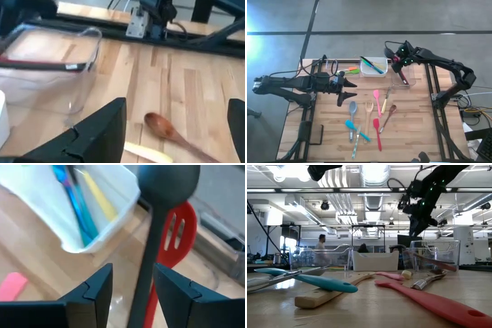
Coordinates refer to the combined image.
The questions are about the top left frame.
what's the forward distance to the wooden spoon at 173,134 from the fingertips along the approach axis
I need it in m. Around 0.286 m to go.
